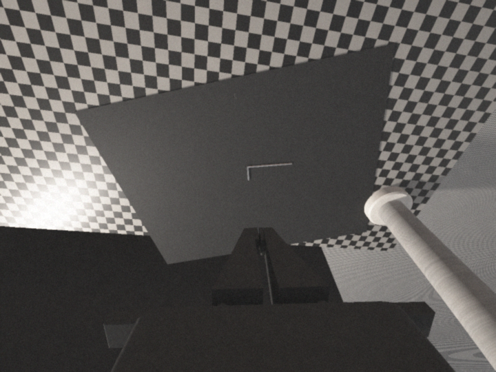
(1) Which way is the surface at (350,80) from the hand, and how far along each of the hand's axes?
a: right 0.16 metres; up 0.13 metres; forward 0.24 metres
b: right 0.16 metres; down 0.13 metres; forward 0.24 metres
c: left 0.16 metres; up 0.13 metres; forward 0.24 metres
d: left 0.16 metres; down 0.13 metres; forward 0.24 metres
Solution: a
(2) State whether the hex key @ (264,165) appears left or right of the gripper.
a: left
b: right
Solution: b
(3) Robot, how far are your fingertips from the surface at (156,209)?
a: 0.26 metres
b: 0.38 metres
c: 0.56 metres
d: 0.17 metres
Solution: b
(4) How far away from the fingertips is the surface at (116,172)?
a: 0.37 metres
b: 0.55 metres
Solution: a
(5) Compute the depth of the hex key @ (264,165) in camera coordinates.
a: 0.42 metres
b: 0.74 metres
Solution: a
